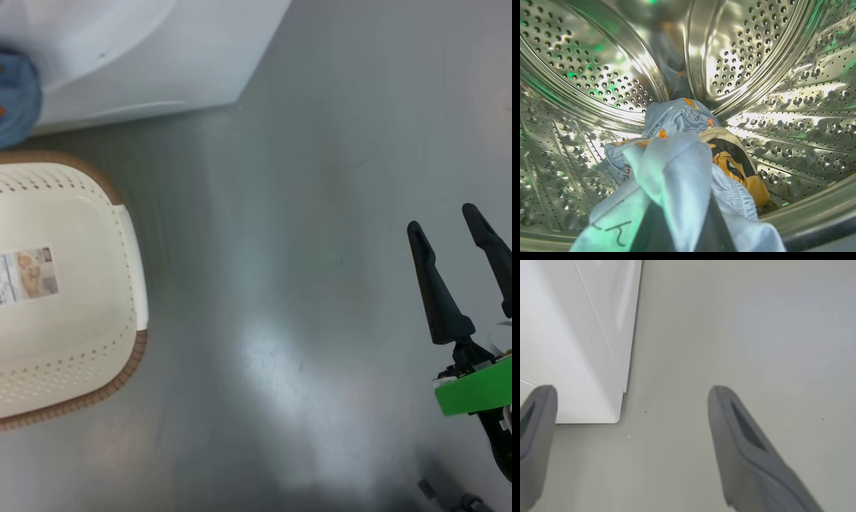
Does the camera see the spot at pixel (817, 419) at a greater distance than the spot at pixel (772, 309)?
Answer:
No.
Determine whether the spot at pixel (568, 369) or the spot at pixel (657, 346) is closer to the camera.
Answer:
The spot at pixel (568, 369).
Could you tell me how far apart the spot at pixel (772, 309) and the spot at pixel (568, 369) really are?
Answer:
28.4 centimeters.
